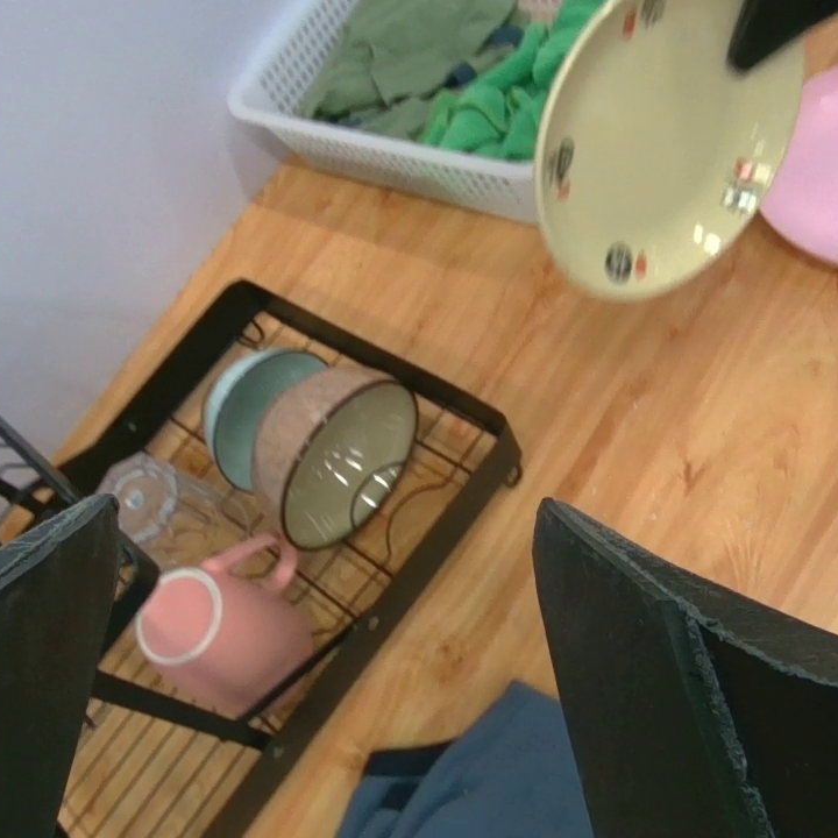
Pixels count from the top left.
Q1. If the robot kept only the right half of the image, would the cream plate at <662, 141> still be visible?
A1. Yes.

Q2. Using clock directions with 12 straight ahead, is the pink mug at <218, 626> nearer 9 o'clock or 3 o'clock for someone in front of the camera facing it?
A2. 3 o'clock.

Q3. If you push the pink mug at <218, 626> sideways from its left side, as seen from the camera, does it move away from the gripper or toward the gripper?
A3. Toward the gripper.

